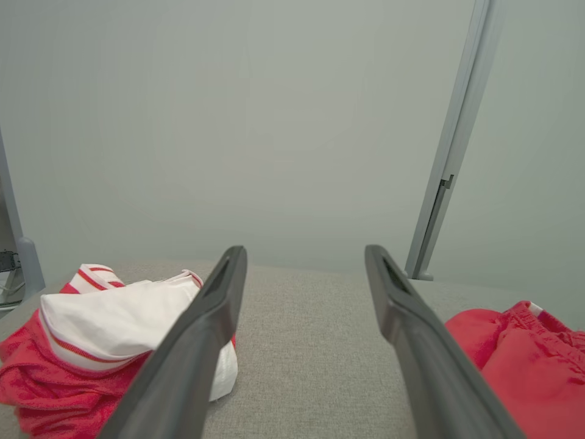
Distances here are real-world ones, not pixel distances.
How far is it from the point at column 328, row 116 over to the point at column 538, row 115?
47.2 cm.
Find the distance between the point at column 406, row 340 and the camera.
6.8 cm.
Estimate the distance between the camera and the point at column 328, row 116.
62.1 cm.
